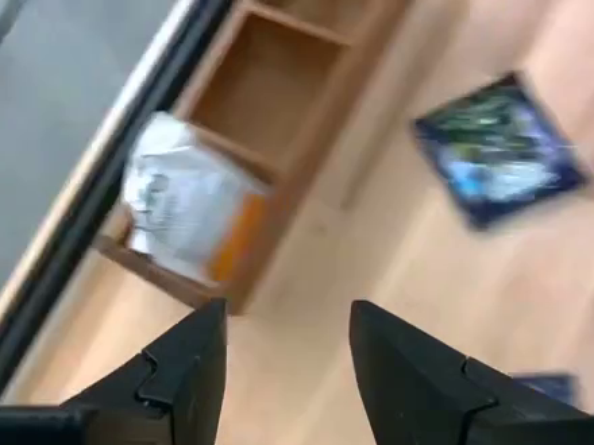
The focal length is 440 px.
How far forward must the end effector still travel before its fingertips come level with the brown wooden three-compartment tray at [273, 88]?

The brown wooden three-compartment tray at [273, 88] lies ahead of the gripper tips, along the gripper axis, by 19.6 cm.

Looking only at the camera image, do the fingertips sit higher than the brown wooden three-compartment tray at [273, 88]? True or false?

False.

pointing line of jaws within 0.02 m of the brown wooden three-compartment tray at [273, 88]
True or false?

false

